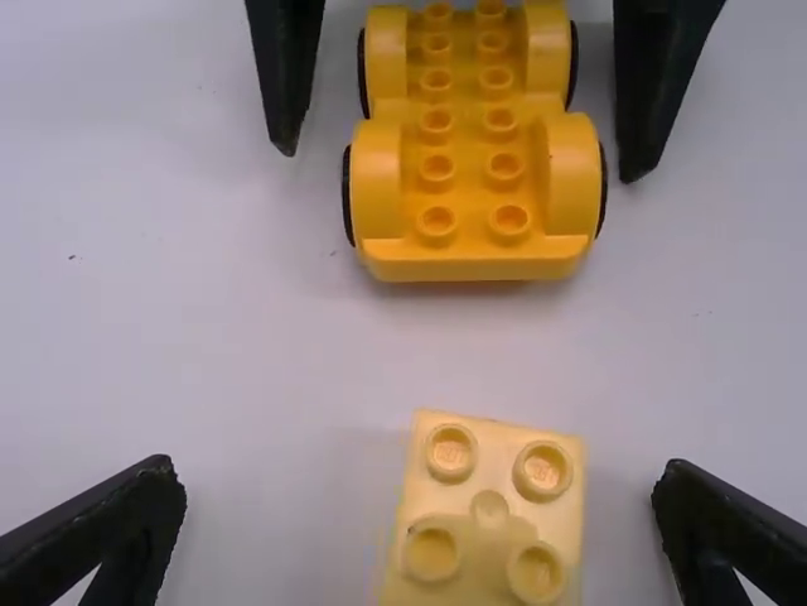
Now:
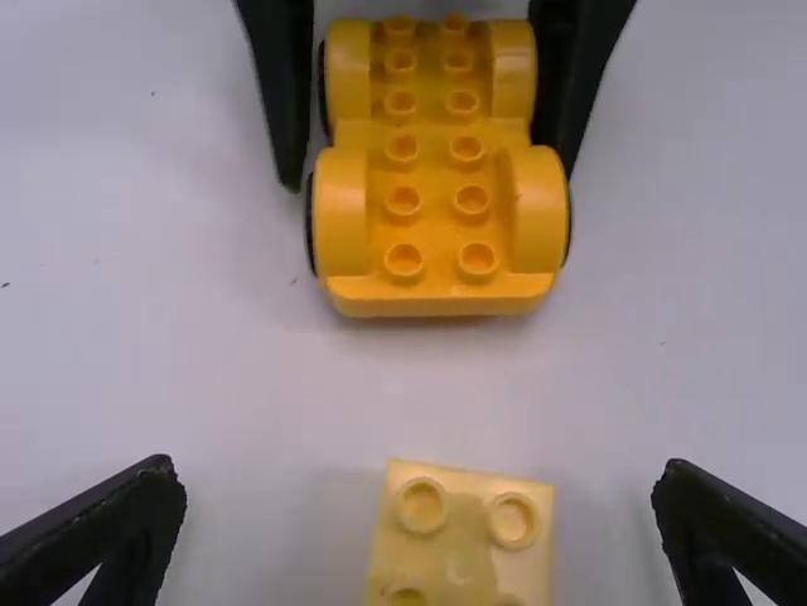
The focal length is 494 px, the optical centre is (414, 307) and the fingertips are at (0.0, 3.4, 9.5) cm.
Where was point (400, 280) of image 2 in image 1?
[432, 242]
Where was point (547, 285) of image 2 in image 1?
[582, 247]
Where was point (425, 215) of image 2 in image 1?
[458, 181]
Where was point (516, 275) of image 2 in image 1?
[549, 238]
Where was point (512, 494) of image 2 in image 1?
[543, 442]
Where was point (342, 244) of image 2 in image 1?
[375, 207]
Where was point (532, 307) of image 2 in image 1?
[567, 272]
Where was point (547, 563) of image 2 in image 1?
[580, 514]
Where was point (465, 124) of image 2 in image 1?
[500, 98]
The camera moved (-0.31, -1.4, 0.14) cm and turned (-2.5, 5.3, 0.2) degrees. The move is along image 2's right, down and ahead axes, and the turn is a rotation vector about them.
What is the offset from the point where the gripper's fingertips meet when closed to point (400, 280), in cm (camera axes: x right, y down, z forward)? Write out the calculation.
Match in image 1: (432, 242)
Lens distortion: small
With the camera's turn undone = (432, 242) rotated by (2.5, -5.3, -0.2) degrees = (386, 220)
Disparity in y = 220 - 280 = -60 px
Pixels from centre = 220 - 307 = -87 px
Depth = (focal length * move down - pixels from centre * move ahead) / disparity = (494 * (-1.4) - (-87) * 0.14) / (-60) = (-691.6 - (-12.18)) / (-60) = -679.42 / (-60) = 11.3 cm
Right of the camera = (x - centre x) * depth / focal length = (400 - 414) * 11.3 / 494 = -0.3 cm
Down from the camera = (y - centre y) * depth / focal length = (280 - 307) * 11.3 / 494 = -0.6 cm
From the fingertips = (right, down, depth) - fingertips = (-0.3, -0.6, 11.3) - (0.0, 3.4, 9.5) = (-0.3, -4.0, 1.8) cm
Between the fingers? no
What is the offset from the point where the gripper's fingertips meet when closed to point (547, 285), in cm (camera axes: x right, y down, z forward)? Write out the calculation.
Match in image 1: (582, 247)
Lens distortion: small
With the camera's turn undone = (582, 247) rotated by (2.5, -5.3, -0.2) degrees = (533, 226)
Disparity in y = 226 - 285 = -59 px
Pixels from centre = 226 - 307 = -81 px
Depth = (focal length * move down - pixels from centre * move ahead) / disparity = (494 * (-1.4) - (-81) * 0.14) / (-59) = (-691.6 - (-11.34)) / (-59) = -680.26 / (-59) = 11.5 cm
Right of the camera = (x - centre x) * depth / focal length = (547 - 414) * 11.5 / 494 = 3.1 cm
Down from the camera = (y - centre y) * depth / focal length = (285 - 307) * 11.5 / 494 = -0.5 cm
From the fingertips = (right, down, depth) - fingertips = (3.1, -0.5, 11.5) - (0.0, 3.4, 9.5) = (3.1, -3.9, 2.0) cm
Between the fingers? no
